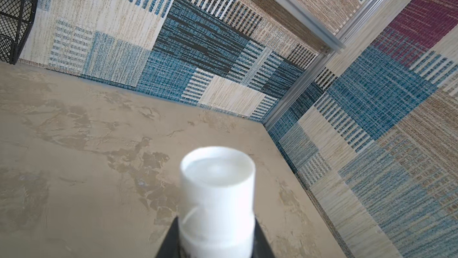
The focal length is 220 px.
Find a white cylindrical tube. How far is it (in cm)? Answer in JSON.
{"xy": [216, 219], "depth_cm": 6.0}
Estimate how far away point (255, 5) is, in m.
0.584
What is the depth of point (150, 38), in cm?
53.8
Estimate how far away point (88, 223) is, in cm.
30.7
